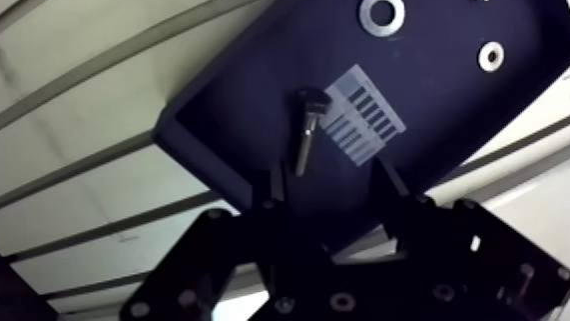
- Before I pick it up, is the white barcode label wider than 0.65 inches?
- Yes.
- Checking: how far is the black tray from my camera right now? Tell me briefly.
- The black tray sits 7.8 inches from the camera.
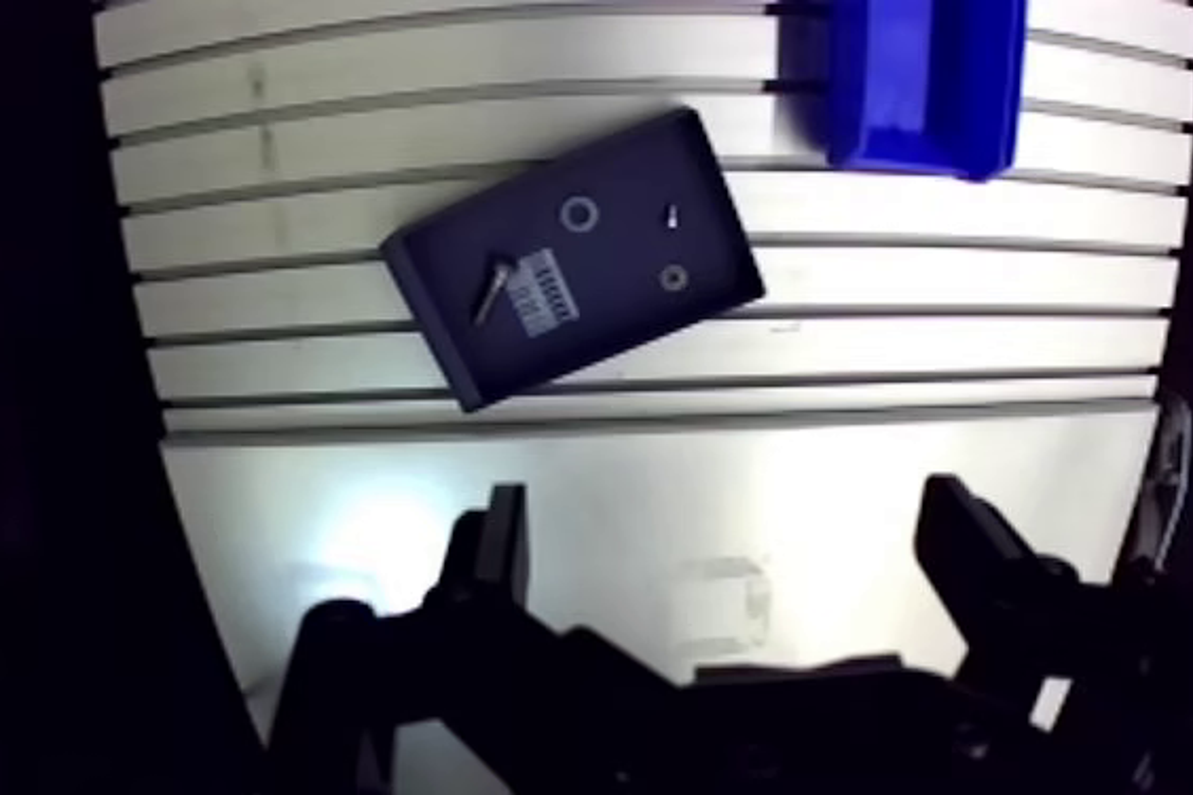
- Before I pick it up, is the barcode label wider than 0.83 inches?
- Yes.
- Checking: how far is the barcode label from my camera right now? Tell me briefly.
- The barcode label sits 20.5 inches from the camera.
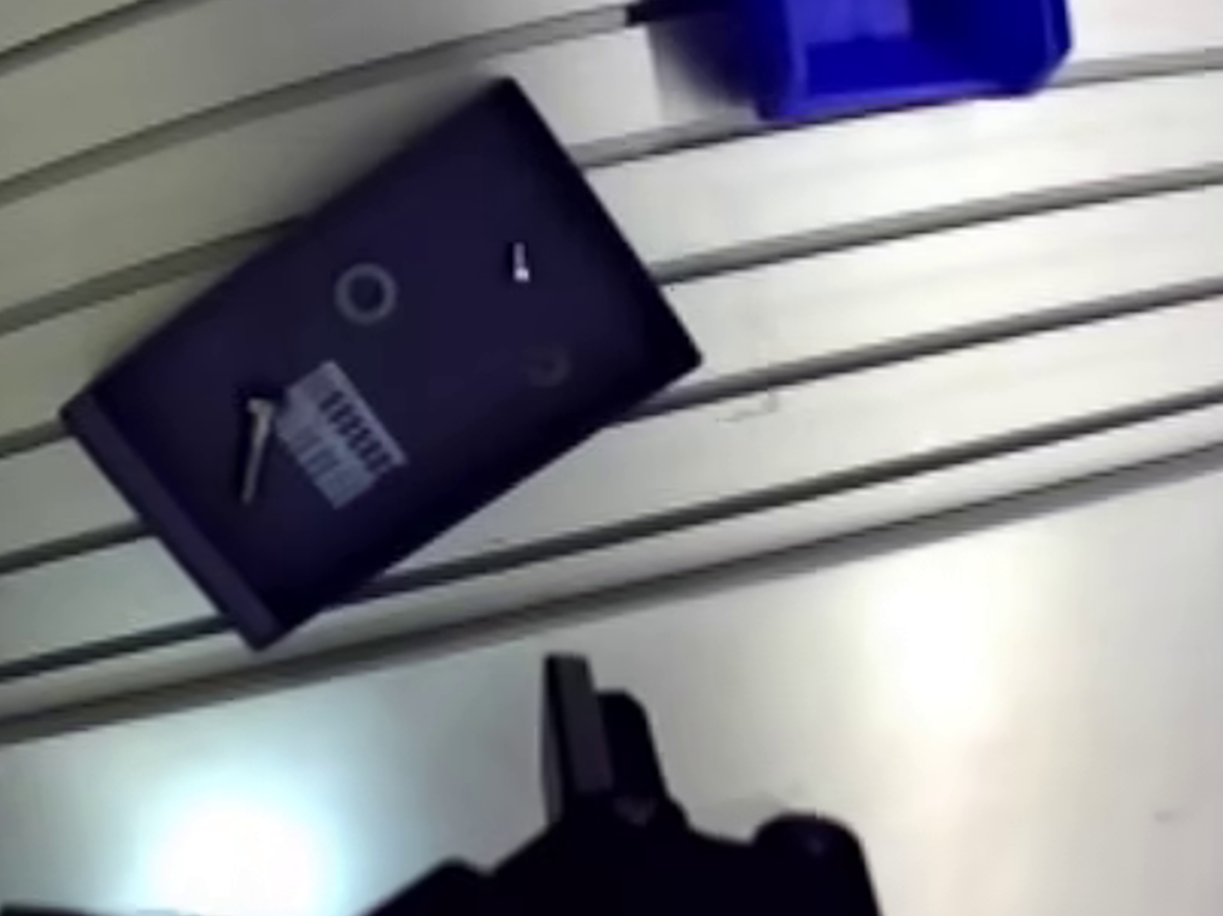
- Before I pick it up, is the white label wider than 4 inches?
- No.
- Checking: how far is the blue plastic bin from my camera right now? Tell me briefly.
- The blue plastic bin sits 15.2 inches from the camera.
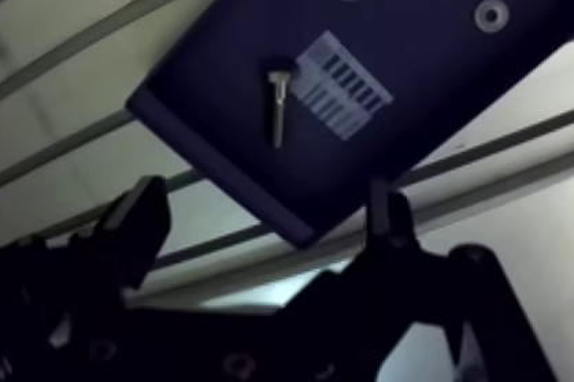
- Checking: how far is the white label from my camera right now? Tell me briefly.
- The white label sits 10.5 inches from the camera.
